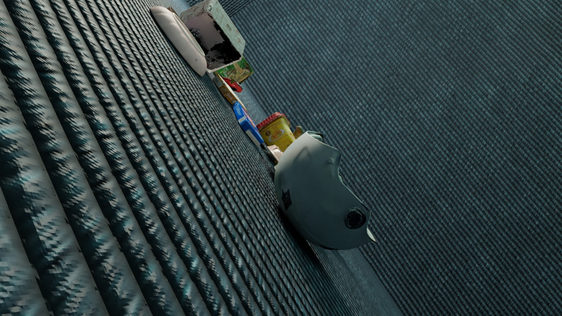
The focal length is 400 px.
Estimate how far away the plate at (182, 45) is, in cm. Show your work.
Endpoints: (155, 6), (204, 74)
Real size ≈ 20.1 cm
Size in pixels = √((204 − 155)² + (74 − 6)²) = 84 px
Distance = focal length × real size / size in pixels = 400 × 20.1 / 84 = 95.7 cm
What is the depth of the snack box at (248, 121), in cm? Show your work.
Endpoints: (235, 101), (264, 145)
Real size ≈ 15.2 cm
Size in pixels = √((264 − 235)² + (145 − 101)²) = 53 px
Distance = focal length × real size / size in pixels = 400 × 15.2 / 53 = 114.7 cm
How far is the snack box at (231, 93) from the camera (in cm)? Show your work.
Endpoints: (216, 75), (244, 109)
Real size ≈ 13.7 cm
Size in pixels = √((244 − 216)² + (109 − 75)²) = 44 px
Distance = focal length × real size / size in pixels = 400 × 13.7 / 44 = 124.5 cm
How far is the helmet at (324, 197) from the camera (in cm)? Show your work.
Endpoints: (300, 135), (356, 247)
Real size ≈ 25.1 cm
Size in pixels = √((356 − 300)² + (247 − 135)²) = 125 px
Distance = focal length × real size / size in pixels = 400 × 25.1 / 125 = 80.3 cm
